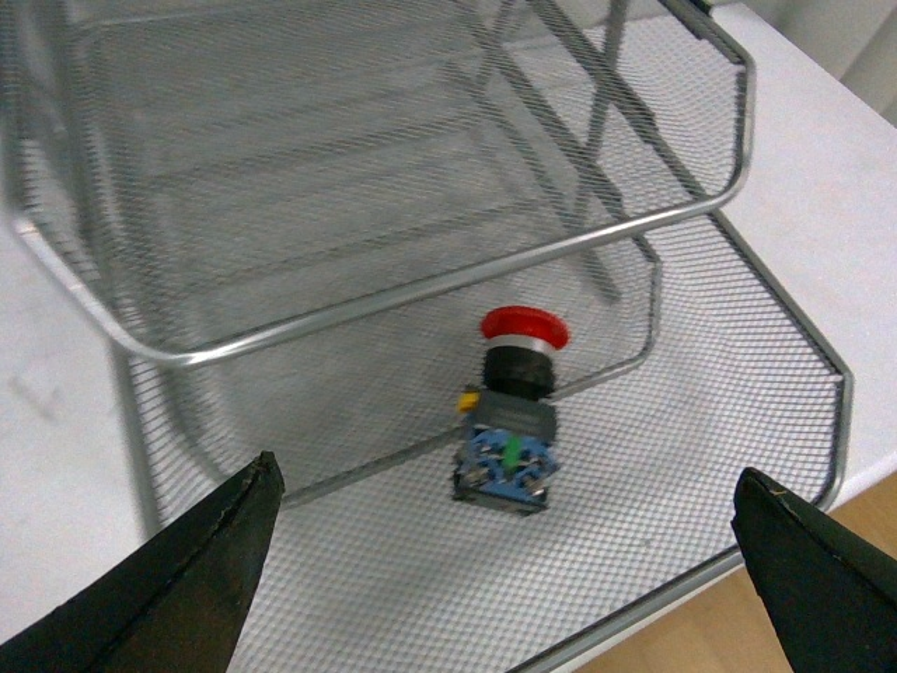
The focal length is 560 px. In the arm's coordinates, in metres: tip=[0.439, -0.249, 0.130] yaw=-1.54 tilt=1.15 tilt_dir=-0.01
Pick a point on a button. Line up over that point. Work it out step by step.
Button: pixel (512, 422)
Spot straight below the gripper: (417, 634)
Offset right in the image ≈ 0.026 m
Offset up in the image ≈ 0.057 m
Image right, in the arm's axes = (cos(yaw), sin(yaw)) = (cos(-1.54), sin(-1.54)) = (0.031, -1.000)
Image up, in the arm's axes = (-sin(yaw), cos(yaw)) = (1.000, 0.031)
Move = offset right × image right + offset up × image up = 0.026 × (0.031, -1.000) + 0.057 × (1.000, 0.031) = (0.058, -0.024) m
Target = tip + move = (0.439, -0.249) + (0.058, -0.024) = (0.497, -0.273) m
Distance to move = √(0.058² + (-0.024)²) = 0.063 m
Lined up before moving (within 0.02 m)? 0.063 ≥ 0.02, so no
